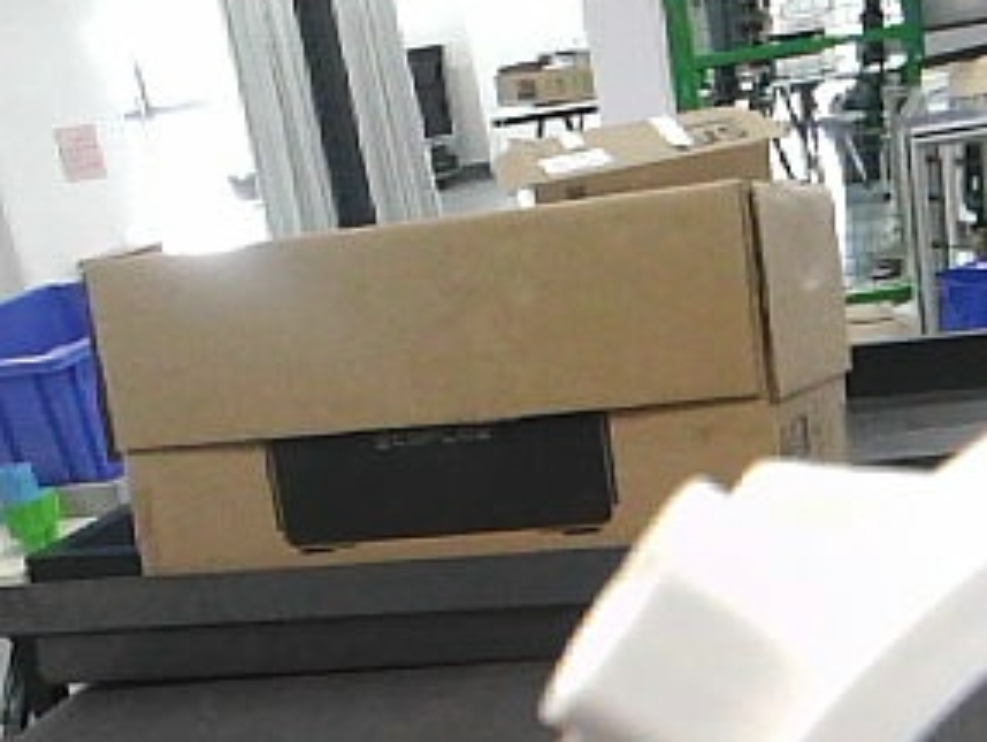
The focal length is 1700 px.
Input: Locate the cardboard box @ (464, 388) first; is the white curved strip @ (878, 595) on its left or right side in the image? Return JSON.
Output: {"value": "right"}
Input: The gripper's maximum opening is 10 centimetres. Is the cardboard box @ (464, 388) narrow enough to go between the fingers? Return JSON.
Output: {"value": false}
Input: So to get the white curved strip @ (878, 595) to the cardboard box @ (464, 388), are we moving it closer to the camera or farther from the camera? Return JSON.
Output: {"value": "farther"}
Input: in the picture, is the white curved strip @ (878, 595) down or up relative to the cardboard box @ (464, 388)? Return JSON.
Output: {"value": "down"}
